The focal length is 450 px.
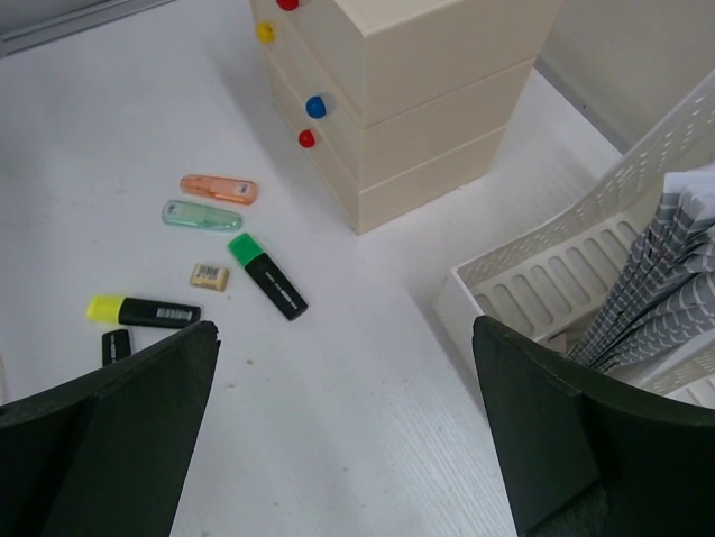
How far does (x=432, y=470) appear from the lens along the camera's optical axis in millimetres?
379

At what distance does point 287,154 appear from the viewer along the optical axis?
51.9 cm

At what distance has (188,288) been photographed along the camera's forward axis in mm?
448

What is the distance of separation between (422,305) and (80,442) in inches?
15.10

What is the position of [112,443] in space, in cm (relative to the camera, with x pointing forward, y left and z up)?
(8.7, 4.8, -3.4)

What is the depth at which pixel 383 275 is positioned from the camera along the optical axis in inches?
17.94

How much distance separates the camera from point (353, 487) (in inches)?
14.70

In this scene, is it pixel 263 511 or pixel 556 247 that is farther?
pixel 556 247

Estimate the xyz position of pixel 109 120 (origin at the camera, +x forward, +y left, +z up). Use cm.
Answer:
(53.7, 30.1, 17.9)

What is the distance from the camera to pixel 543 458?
0.09 m

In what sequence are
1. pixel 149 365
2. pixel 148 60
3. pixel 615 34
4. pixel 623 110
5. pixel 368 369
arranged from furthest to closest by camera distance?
pixel 148 60, pixel 623 110, pixel 615 34, pixel 368 369, pixel 149 365

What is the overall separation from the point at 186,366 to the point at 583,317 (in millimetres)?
399

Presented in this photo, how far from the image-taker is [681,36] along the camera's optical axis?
43.7 centimetres

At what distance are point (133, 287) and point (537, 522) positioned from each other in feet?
1.45

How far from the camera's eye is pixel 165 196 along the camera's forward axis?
0.49m

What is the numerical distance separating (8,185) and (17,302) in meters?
0.15

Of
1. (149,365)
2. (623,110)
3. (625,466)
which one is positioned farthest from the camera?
(623,110)

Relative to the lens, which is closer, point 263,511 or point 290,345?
point 263,511

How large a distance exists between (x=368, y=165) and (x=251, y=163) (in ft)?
0.64

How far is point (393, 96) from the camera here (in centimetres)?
31.4

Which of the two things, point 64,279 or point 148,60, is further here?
point 148,60

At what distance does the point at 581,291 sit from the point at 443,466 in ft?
0.73

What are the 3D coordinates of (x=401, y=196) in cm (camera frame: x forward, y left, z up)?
(44.6, -4.4, 7.3)
